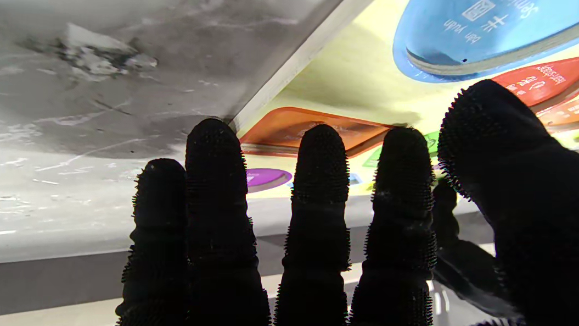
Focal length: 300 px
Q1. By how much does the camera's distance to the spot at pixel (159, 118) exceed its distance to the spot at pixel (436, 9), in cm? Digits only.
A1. 2.9

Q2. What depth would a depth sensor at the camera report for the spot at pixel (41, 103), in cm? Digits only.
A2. 7.5

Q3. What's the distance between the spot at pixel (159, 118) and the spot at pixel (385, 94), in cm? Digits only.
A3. 7.0

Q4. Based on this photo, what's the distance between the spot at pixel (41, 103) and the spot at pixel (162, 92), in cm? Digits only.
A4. 2.9

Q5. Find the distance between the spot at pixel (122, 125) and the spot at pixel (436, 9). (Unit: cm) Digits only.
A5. 8.9

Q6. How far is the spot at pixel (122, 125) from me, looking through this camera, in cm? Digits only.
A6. 9.2

